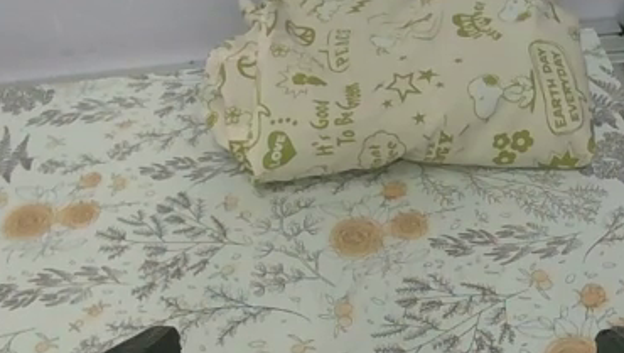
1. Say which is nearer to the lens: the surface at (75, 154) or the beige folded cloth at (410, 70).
The beige folded cloth at (410, 70)
